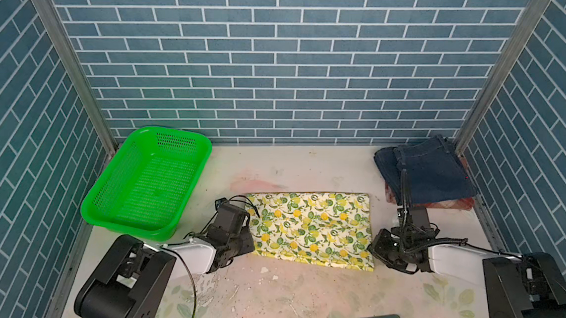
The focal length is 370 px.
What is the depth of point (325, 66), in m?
1.049
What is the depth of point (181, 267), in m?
0.516
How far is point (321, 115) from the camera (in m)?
1.190
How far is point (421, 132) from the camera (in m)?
1.246
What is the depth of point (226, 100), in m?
1.139
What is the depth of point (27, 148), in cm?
84.5
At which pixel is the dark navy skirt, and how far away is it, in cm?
(433, 170), 109.4 cm
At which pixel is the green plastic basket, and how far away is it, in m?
(147, 187), 1.126 m
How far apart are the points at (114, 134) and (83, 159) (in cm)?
17.3
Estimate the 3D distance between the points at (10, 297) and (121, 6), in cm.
72.4
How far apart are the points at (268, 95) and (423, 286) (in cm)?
69.1
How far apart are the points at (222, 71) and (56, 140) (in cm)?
48.6
